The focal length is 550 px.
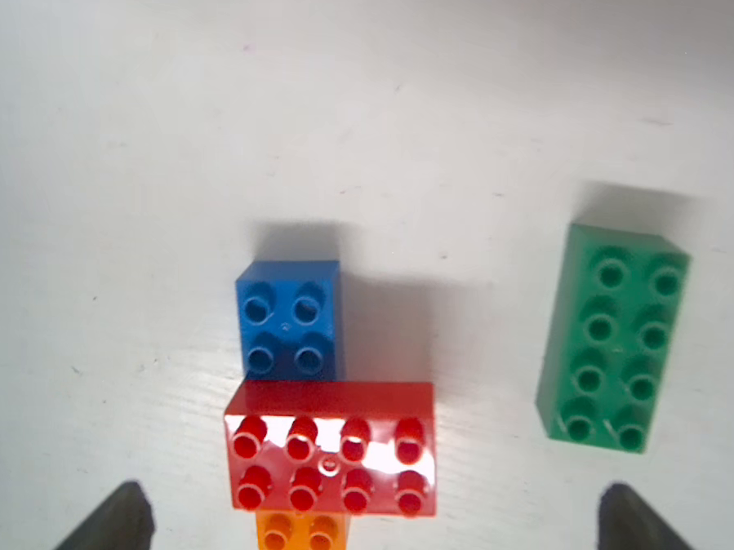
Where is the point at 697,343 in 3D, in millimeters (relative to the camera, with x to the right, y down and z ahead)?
(113, 21, 192)

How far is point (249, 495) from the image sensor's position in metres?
0.18

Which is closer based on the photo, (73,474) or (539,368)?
(539,368)

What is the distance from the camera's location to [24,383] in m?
0.22

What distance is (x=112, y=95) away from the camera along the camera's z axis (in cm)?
18.1

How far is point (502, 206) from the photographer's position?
18.3cm

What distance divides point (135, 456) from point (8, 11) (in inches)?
6.26

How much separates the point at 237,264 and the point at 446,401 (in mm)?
88

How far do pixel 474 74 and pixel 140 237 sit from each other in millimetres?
128

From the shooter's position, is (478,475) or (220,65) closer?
(220,65)

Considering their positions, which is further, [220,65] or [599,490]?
[599,490]

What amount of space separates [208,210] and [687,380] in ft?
0.58

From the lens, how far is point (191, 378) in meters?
0.21

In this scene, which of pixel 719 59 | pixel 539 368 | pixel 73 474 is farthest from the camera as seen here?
pixel 73 474

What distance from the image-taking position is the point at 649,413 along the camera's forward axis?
180 mm

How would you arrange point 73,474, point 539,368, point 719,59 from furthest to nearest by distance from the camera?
point 73,474 → point 539,368 → point 719,59

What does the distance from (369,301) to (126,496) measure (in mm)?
113

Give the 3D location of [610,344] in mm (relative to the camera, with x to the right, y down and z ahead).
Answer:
(75, 19, 174)

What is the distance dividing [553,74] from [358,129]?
0.06 metres

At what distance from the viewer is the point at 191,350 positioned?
0.685ft

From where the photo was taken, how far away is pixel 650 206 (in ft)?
0.59

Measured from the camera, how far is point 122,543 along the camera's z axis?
0.09 meters

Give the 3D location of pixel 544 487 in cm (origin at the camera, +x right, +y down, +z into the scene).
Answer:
(6.6, 7.2, 21.4)
